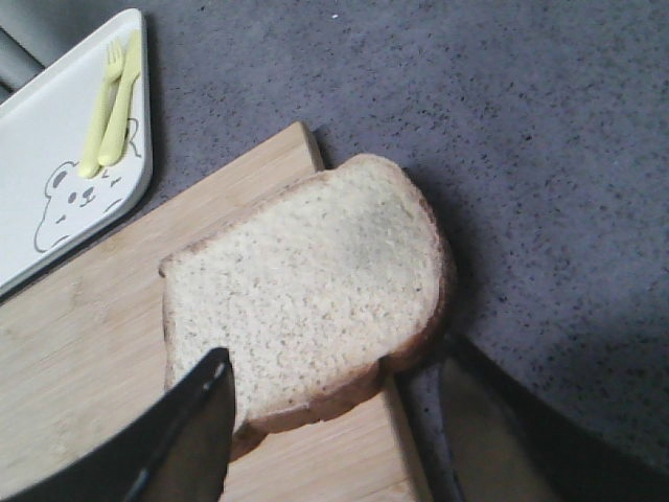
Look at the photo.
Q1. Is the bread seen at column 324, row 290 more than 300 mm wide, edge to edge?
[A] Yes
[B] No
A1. B

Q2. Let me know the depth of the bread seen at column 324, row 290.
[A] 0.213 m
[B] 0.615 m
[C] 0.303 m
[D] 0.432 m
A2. A

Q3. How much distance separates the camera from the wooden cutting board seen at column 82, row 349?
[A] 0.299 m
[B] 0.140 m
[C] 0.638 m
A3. A

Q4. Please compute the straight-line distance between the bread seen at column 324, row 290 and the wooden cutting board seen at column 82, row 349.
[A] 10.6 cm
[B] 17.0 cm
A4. B

